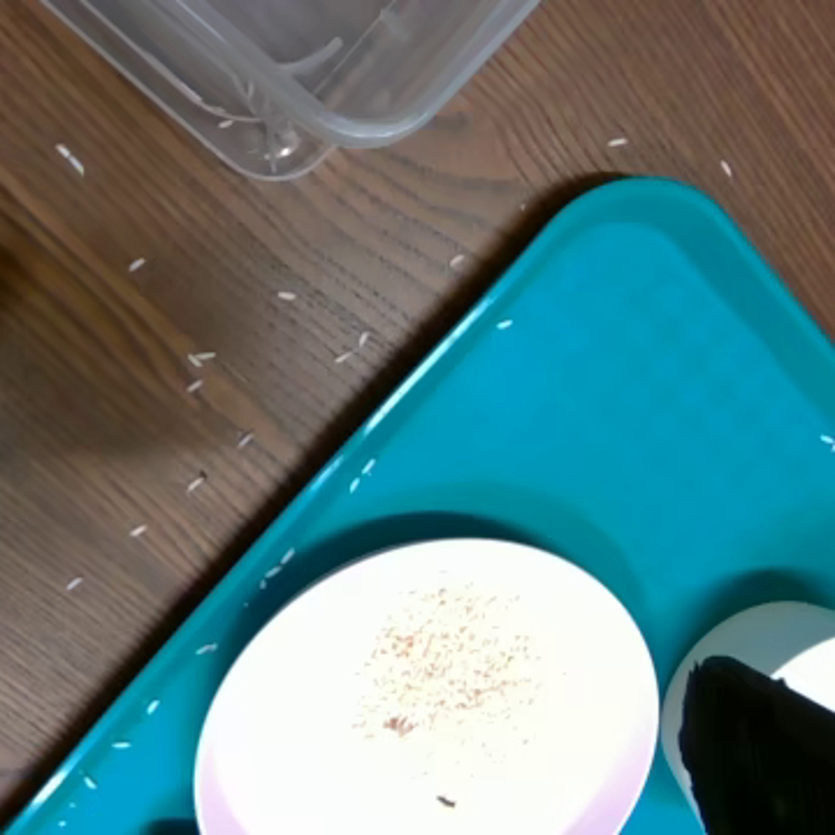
Prompt: Checking alignment with the tray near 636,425: does the arm go left or right? Reply in plain English.
Response: Hmm, right.

Prompt: For this image, determine the depth of the tray. Reply in plain English.
Response: About 0.296m.

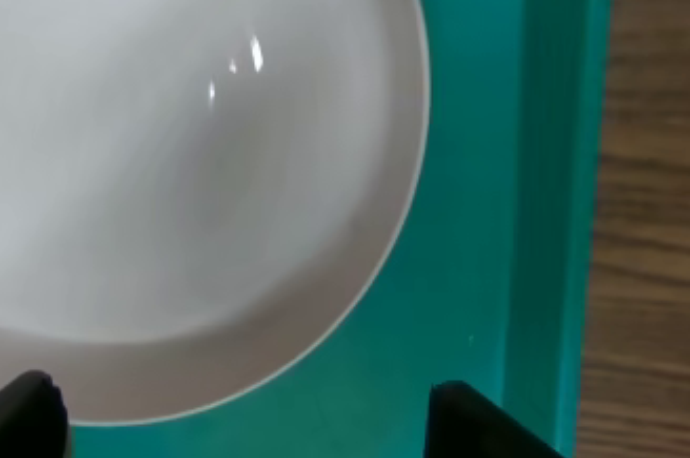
Prompt: Checking alignment with the round white plate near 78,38: does the arm go left or right? Reply in plain English.
Response: Hmm, left.

Prompt: For this image, determine the depth of the round white plate. Reply in plain English.
Response: About 0.187m.

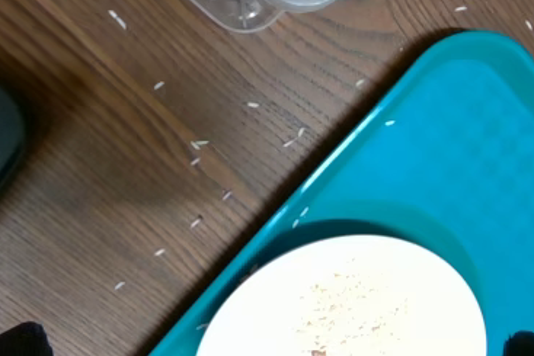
Prompt: Checking alignment with the teal tray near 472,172: does the arm go left or right? Reply in plain English.
Response: Hmm, right.

Prompt: For this image, determine the depth of the teal tray. Reply in plain English.
Response: About 0.294m.

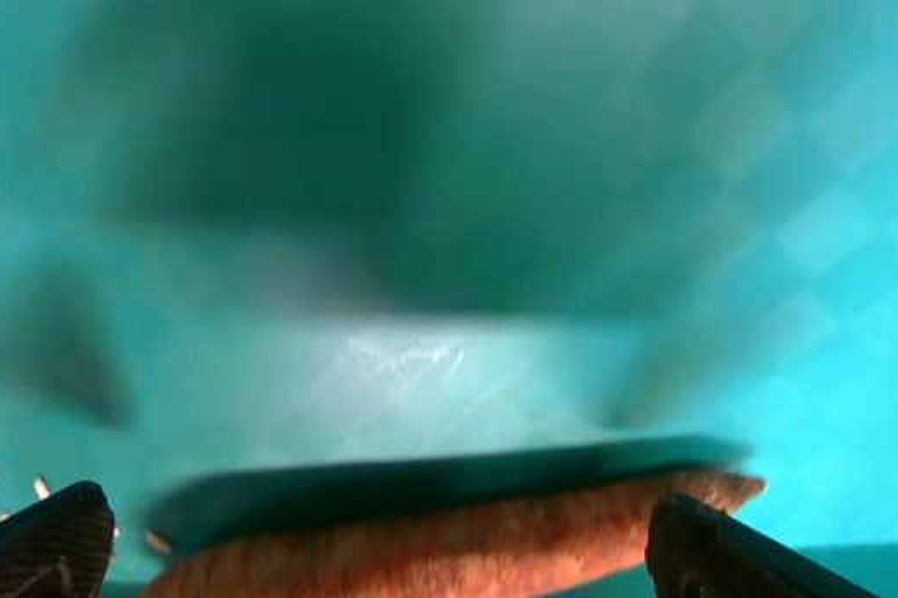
Prompt: Checking alignment with the carrot near 436,567: does the arm go left or right? Reply in plain English.
Response: Hmm, right.

Prompt: For this image, determine the depth of the carrot near 436,567. Reply in plain English.
Response: About 0.102m.

